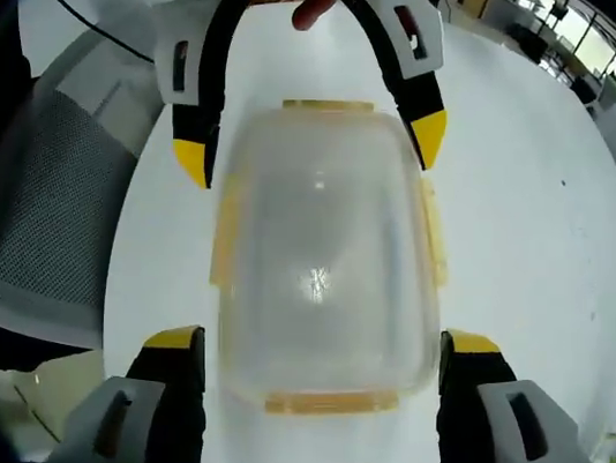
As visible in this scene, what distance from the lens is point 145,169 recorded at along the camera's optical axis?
0.224 m

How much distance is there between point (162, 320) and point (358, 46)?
43.2 cm

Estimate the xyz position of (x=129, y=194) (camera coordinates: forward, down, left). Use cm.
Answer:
(21.3, -3.9, 19.5)

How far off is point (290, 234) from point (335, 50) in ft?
0.961

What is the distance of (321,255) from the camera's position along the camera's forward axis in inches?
7.41

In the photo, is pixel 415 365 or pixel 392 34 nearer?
pixel 392 34

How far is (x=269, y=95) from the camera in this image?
0.253m

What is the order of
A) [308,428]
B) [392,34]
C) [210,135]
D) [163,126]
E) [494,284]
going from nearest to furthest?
[392,34] → [210,135] → [308,428] → [494,284] → [163,126]

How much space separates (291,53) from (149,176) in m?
0.256

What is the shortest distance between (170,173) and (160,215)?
0.047 m

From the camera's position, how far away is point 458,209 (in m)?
0.200

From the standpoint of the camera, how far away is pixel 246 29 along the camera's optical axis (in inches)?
13.08

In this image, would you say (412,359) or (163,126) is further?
(163,126)

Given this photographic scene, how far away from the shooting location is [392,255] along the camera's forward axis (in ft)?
0.613

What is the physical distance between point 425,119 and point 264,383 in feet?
0.652

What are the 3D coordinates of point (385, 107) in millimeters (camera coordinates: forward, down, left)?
(243, -140, -88)

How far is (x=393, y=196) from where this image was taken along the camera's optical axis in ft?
0.671

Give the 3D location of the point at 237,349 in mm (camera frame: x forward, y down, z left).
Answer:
(164, 89, 54)

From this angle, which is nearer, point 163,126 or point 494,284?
point 494,284

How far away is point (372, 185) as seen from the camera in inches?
8.21

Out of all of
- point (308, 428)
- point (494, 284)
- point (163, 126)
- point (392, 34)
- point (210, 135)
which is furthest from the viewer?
point (163, 126)

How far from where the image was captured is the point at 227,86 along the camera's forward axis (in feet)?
0.867

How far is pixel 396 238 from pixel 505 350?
15.9 cm
